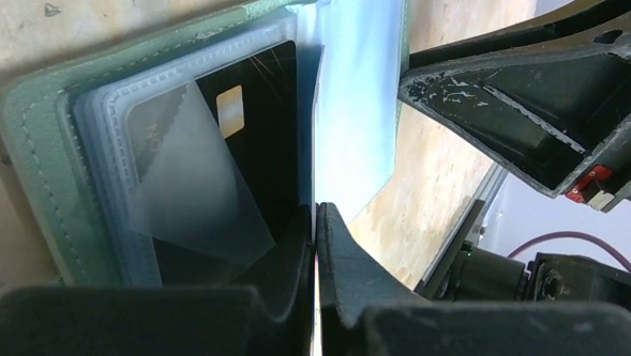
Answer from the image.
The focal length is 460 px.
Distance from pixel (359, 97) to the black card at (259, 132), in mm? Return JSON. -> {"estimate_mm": 66}
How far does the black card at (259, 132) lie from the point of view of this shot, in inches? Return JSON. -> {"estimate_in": 4.8}
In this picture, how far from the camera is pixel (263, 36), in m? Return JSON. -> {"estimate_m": 0.113}
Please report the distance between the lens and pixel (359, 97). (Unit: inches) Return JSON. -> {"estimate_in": 7.0}
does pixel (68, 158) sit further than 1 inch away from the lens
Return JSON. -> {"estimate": true}
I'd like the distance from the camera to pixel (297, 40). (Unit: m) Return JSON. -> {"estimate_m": 0.130}
